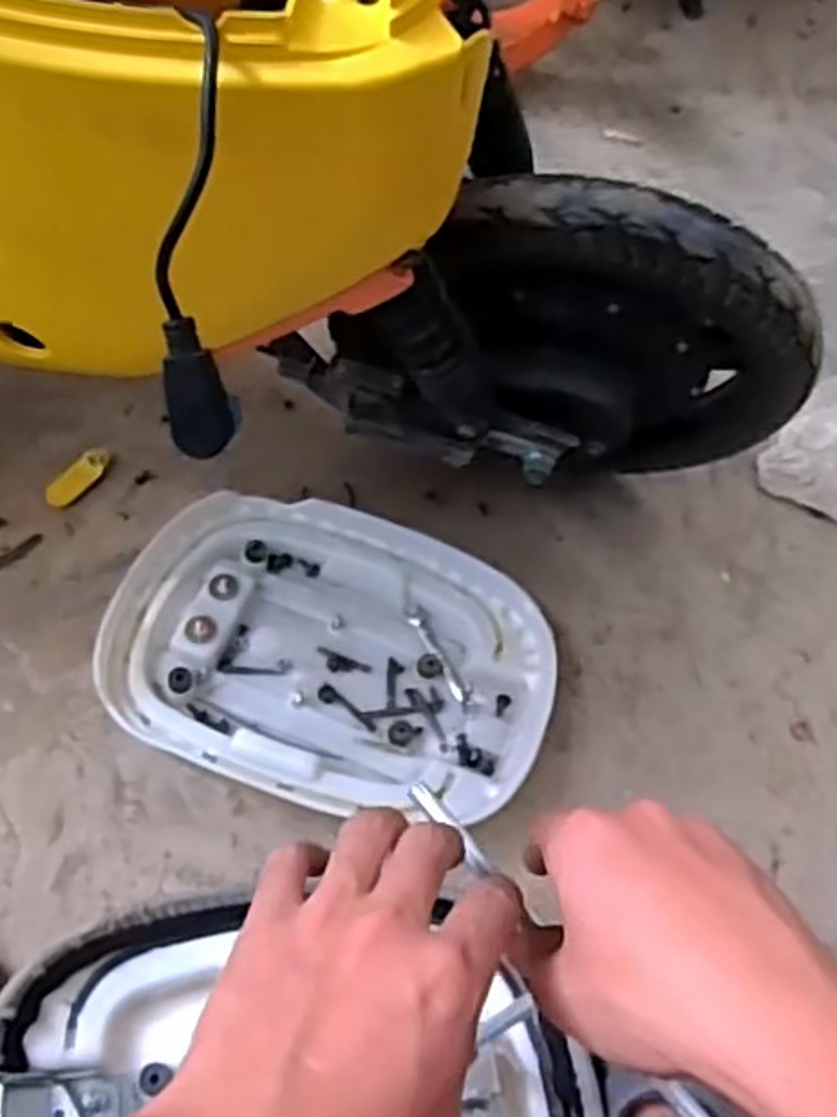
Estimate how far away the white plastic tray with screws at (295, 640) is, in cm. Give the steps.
Edges: (121, 578), (545, 738)
True size ≈ 38.0 cm
Size in pixels = √((545 - 121)² + (738 - 578)²) = 453 px
Focal length ≈ 1010 px
Depth = focal length · true size / size in pixels = 1010 · 38.0 / 453 = 84.7 cm
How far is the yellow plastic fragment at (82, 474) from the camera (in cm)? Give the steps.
Edges: (48, 506), (109, 451)
True size ≈ 7.7 cm
Size in pixels = √((109 - 48)² + (506 - 451)²) = 82 px
Depth = focal length · true size / size in pixels = 1010 · 7.7 / 82 = 94.8 cm
